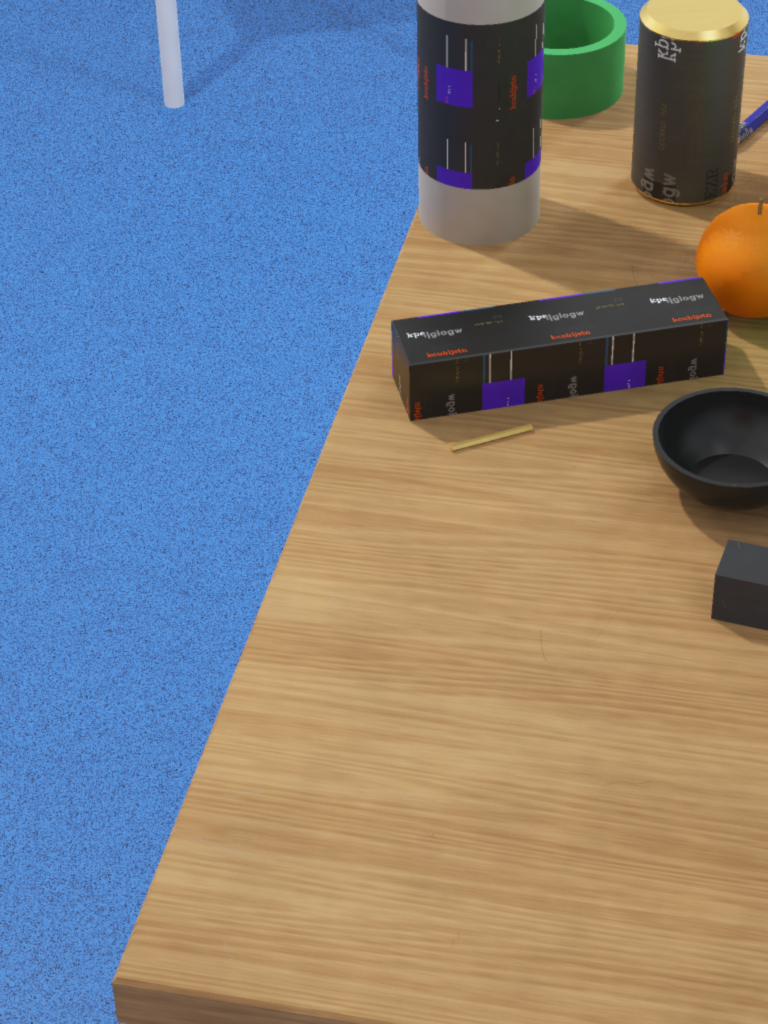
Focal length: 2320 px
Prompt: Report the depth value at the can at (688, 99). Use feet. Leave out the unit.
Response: 4.6

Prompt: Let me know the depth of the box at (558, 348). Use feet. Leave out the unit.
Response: 4.2

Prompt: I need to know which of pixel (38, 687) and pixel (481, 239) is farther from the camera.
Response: pixel (38, 687)

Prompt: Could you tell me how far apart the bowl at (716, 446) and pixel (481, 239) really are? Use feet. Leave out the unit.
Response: 0.8

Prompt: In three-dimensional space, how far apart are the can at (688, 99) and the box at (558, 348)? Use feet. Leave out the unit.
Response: 0.7

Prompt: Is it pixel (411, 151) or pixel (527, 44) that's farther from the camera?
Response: pixel (411, 151)

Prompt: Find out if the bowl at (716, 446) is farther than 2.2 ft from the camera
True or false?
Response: True

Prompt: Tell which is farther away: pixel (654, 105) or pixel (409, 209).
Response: pixel (409, 209)

